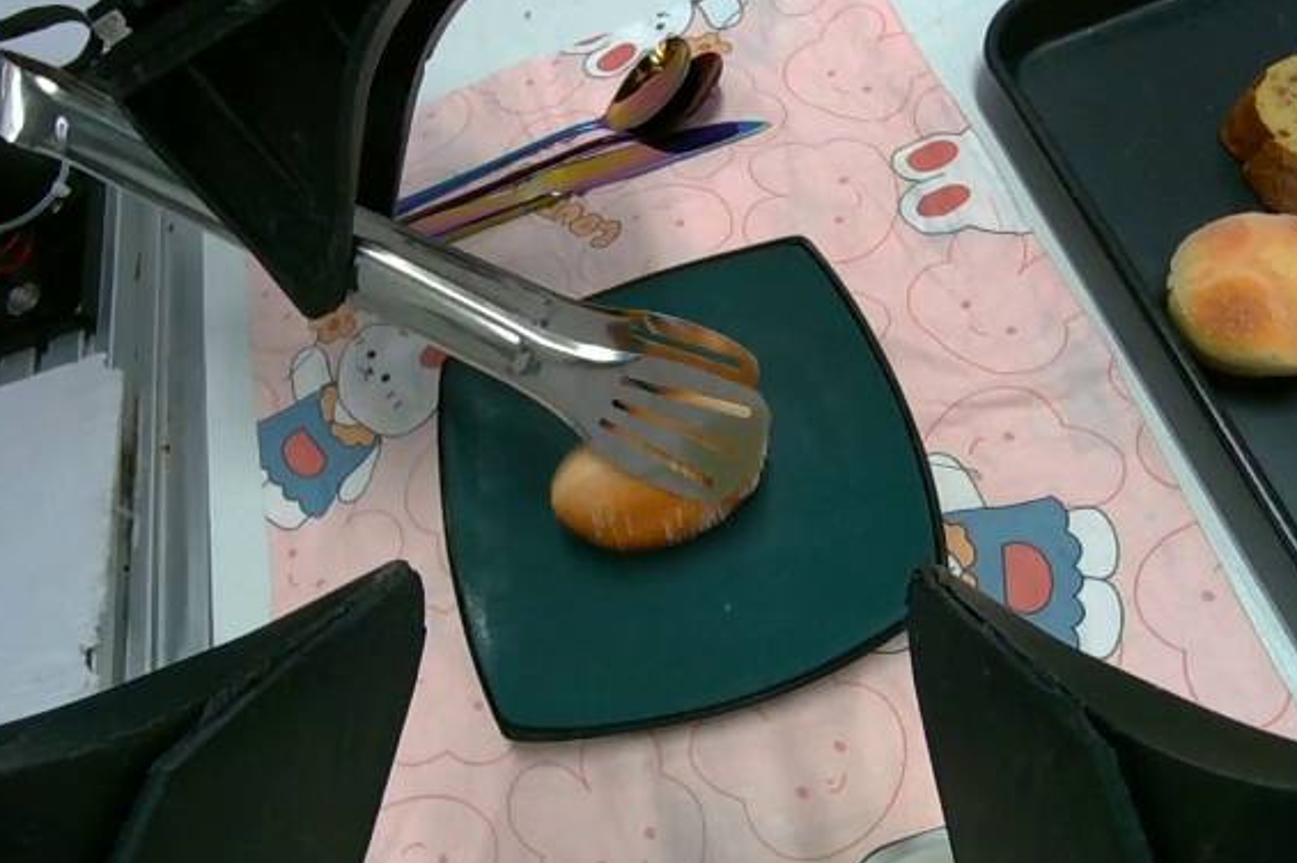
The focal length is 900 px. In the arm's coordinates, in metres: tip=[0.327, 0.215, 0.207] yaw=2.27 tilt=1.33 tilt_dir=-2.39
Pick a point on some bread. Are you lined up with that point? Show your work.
Bread: pixel (616, 515)
Where the gripper would land if lowered straight down: (782, 758)
Gap right in the image: about -0.051 m
Gap up in the image: about 0.077 m
Image right, in the arm's axes = (cos(yaw), sin(yaw)) = (cos(2.27), sin(2.27)) = (-0.644, 0.765)
Image up, in the arm's axes = (-sin(yaw), cos(yaw)) = (-0.765, -0.644)
Move = gap right * image right + gap up * image up = -0.051 * (-0.644, 0.765) + 0.077 * (-0.765, -0.644) = (-0.026, -0.089) m
New position = tip + move = (0.327, 0.215) + (-0.026, -0.089) = (0.301, 0.126) m
Length of the move = sqrt((-0.026)^2 + (-0.089)^2) = 0.093 m
Lined up (within 0.02 m)? 0.093 >= 0.02, so no
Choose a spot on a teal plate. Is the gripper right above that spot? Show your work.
Teal plate: pixel (818, 542)
Where the gripper would land if lowered straight down: (782, 758)
Gap right in the image: about 0.017 m
Gap up in the image: about 0.073 m
Image right, in the arm's axes = (cos(yaw), sin(yaw)) = (cos(2.27), sin(2.27)) = (-0.644, 0.765)
Image up, in the arm's axes = (-sin(yaw), cos(yaw)) = (-0.765, -0.644)
Move = gap right * image right + gap up * image up = 0.017 * (-0.644, 0.765) + 0.073 * (-0.765, -0.644) = (-0.067, -0.034) m
New position = tip + move = (0.327, 0.215) + (-0.067, -0.034) = (0.260, 0.181) m
Length of the move = sqrt((-0.067)^2 + (-0.034)^2) = 0.075 m
Lined up (within 0.02 m)? 0.075 >= 0.02, so no
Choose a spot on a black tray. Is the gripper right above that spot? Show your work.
Black tray: pixel (1070, 60)
Where the gripper would land if lowered straight down: (782, 758)
Gap right in the image: about 0.143 m
Gap up in the image: about 0.305 m
Image right, in the arm's axes = (cos(yaw), sin(yaw)) = (cos(2.27), sin(2.27)) = (-0.644, 0.765)
Image up, in the arm's axes = (-sin(yaw), cos(yaw)) = (-0.765, -0.644)
Move = gap right * image right + gap up * image up = 0.143 * (-0.644, 0.765) + 0.305 * (-0.765, -0.644) = (-0.325, -0.087) m
New position = tip + move = (0.327, 0.215) + (-0.325, -0.087) = (0.002, 0.128) m
Length of the move = sqrt((-0.325)^2 + (-0.087)^2) = 0.336 m
Lined up (within 0.02 m)? 0.336 >= 0.02, so no
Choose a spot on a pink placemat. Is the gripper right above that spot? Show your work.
Pink placemat: pixel (887, 60)
Where the gripper would land if lowered straight down: (782, 758)
Gap right in the image: about 0.061 m
Gap up in the image: about 0.323 m
Image right, in the arm's axes = (cos(yaw), sin(yaw)) = (cos(2.27), sin(2.27)) = (-0.644, 0.765)
Image up, in the arm's axes = (-sin(yaw), cos(yaw)) = (-0.765, -0.644)
Move = gap right * image right + gap up * image up = 0.061 * (-0.644, 0.765) + 0.323 * (-0.765, -0.644) = (-0.286, -0.161) m
New position = tip + move = (0.327, 0.215) + (-0.286, -0.161) = (0.041, 0.054) m
Length of the move = sqrt((-0.286)^2 + (-0.161)^2) = 0.328 m
Lined up (within 0.02 m)? 0.328 >= 0.02, so no
